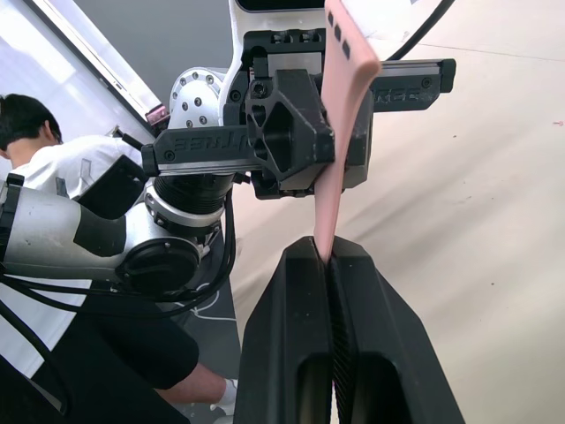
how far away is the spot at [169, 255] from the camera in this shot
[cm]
28.7
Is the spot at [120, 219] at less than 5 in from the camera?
No
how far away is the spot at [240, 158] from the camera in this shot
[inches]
6.0
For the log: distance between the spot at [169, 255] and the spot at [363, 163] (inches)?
8.8
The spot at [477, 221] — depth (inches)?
10.2
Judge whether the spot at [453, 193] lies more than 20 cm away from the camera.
Yes
